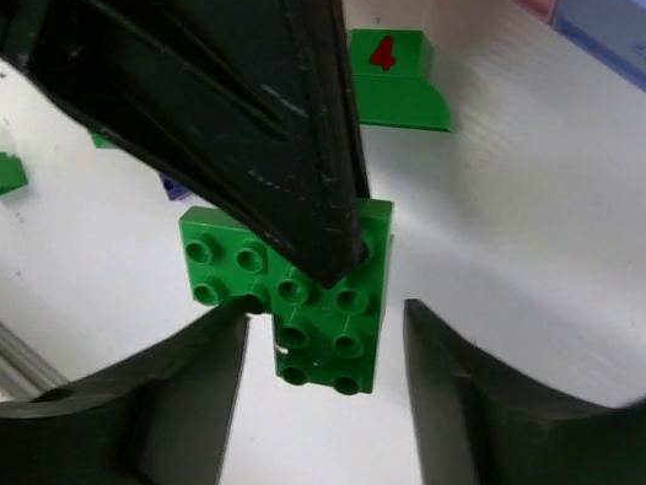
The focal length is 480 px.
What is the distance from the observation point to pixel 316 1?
0.082 meters

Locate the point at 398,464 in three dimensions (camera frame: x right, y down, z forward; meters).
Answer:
(0.042, 0.124, 0.264)

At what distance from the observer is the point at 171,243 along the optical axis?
11.62 inches

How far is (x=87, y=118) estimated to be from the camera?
104 millimetres

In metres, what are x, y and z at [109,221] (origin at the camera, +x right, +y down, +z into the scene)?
(-0.135, -0.013, 0.309)

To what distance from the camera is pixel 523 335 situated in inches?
9.07

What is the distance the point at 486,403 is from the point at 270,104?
0.211ft

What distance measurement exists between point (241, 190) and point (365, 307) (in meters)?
0.045

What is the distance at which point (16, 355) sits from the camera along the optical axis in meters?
0.360

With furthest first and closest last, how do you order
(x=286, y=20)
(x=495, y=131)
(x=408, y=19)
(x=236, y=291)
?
(x=495, y=131)
(x=408, y=19)
(x=236, y=291)
(x=286, y=20)

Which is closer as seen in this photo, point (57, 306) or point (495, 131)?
point (495, 131)

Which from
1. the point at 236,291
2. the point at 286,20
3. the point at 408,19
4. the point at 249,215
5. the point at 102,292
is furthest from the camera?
the point at 102,292

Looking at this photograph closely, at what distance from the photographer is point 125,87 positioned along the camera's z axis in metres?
0.107

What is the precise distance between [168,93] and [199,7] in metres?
0.020

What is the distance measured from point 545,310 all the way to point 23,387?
14.23 inches

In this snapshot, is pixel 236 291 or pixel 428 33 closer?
pixel 236 291

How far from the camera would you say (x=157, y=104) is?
10.5 cm

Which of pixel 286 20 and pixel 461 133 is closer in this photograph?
pixel 286 20

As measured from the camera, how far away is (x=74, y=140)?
0.309 metres

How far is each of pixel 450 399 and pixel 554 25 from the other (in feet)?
0.608

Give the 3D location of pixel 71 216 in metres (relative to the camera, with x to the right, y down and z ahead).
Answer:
(-0.164, -0.017, 0.320)

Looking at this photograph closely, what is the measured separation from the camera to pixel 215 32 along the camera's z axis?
91 millimetres

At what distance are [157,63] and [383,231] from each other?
0.063 m
